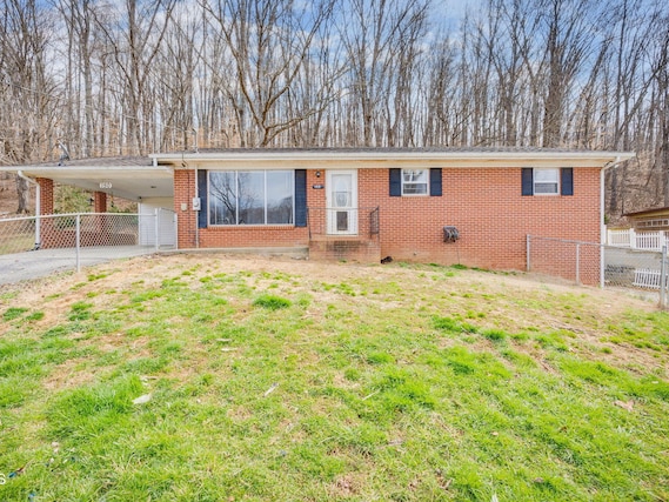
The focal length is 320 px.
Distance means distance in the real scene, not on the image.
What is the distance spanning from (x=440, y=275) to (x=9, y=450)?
6587 mm

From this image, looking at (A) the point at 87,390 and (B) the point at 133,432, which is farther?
(A) the point at 87,390

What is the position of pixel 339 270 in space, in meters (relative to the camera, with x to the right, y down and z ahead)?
(0.09, 0.42, 6.71)

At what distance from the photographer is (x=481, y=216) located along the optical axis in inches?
378

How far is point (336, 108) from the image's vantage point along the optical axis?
21281 millimetres

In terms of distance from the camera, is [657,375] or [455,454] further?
[657,375]

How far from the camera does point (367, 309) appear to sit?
165 inches

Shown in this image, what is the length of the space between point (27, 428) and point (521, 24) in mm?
27587

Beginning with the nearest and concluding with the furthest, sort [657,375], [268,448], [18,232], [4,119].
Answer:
1. [268,448]
2. [657,375]
3. [18,232]
4. [4,119]

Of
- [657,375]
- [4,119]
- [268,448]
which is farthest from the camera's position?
[4,119]

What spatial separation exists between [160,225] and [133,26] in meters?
13.9

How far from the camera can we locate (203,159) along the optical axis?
869cm

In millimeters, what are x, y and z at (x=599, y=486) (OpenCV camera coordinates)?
(1446, 1291, 1823)

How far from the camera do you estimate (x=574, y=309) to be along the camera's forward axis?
4877 millimetres

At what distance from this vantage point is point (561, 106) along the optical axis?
67.0 ft

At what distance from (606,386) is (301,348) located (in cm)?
262

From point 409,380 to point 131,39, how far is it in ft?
77.0

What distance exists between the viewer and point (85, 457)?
1718 millimetres

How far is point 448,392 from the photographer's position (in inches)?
98.2

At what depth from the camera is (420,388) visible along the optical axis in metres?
2.48

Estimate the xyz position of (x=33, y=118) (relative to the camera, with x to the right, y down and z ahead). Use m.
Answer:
(-14.97, -6.60, 15.16)

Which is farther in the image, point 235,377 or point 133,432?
point 235,377

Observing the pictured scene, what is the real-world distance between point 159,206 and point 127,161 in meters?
3.67
